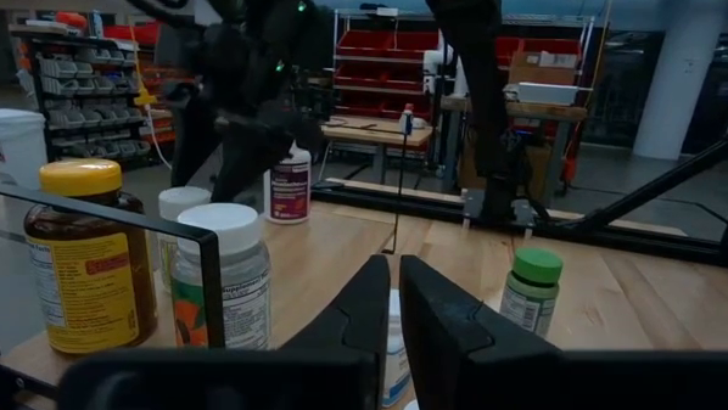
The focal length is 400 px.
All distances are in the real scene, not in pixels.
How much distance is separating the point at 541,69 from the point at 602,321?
8.291ft

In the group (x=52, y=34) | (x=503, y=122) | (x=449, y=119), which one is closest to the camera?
(x=503, y=122)

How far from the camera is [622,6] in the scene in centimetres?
417.1

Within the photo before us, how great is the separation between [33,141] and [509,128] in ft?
11.860

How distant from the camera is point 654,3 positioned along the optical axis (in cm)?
409.6

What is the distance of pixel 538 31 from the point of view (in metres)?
3.502

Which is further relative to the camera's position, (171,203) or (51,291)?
(171,203)

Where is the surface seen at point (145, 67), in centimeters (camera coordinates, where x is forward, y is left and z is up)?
(380.7, 212.8, 133.9)

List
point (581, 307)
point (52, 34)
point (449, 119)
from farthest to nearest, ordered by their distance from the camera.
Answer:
point (52, 34), point (449, 119), point (581, 307)

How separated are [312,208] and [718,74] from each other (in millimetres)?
5313

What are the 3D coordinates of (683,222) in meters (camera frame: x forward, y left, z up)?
(2.943, -2.408, -0.128)

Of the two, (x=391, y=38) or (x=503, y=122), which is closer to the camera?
(x=503, y=122)

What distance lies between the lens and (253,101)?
0.340 meters

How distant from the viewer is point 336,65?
4104 millimetres

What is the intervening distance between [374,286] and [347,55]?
4.248 meters

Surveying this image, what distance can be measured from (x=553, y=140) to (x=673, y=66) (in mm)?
2834

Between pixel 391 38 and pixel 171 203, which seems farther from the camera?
pixel 391 38

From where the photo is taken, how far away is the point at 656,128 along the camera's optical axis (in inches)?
170.36

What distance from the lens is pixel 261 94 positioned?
1.115ft

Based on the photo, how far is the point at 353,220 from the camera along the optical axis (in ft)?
1.943

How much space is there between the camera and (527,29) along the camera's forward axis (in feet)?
11.565

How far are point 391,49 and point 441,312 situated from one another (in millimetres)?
4165

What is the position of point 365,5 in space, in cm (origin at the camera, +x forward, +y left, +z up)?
(401.5, -1.7, 203.6)
